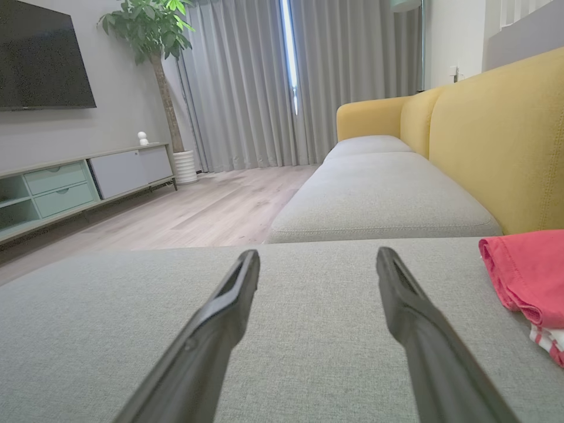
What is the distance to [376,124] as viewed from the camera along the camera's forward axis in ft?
8.553

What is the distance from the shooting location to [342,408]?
0.643 ft

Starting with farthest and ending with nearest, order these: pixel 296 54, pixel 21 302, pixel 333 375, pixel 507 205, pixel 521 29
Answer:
1. pixel 296 54
2. pixel 521 29
3. pixel 507 205
4. pixel 21 302
5. pixel 333 375

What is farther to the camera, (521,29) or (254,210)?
(254,210)

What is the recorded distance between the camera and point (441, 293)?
11.56 inches

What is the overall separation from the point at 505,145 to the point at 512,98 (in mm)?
101

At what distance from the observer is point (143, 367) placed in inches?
10.58

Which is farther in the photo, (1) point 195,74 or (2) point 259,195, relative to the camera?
(1) point 195,74

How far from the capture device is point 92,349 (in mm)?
306

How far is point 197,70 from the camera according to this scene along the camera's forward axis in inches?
150.62

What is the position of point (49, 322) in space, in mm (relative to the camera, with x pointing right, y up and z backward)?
(-285, -137, -368)

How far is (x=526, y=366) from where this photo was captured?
19.4 cm

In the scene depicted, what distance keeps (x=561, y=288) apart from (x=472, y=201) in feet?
1.655

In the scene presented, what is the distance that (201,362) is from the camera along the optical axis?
2.54 inches

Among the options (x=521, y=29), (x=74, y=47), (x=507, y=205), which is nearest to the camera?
(x=507, y=205)

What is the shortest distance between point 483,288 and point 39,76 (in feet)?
9.481

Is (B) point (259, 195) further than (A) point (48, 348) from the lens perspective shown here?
Yes

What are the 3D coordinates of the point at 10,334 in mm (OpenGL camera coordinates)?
(-329, -149, -361)

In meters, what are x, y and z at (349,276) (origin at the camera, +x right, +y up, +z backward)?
(0.085, -0.082, -0.353)

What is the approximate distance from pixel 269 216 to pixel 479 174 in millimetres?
1297

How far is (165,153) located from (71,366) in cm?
301.0

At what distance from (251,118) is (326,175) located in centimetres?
299.4

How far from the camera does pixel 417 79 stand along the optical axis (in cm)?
315.1
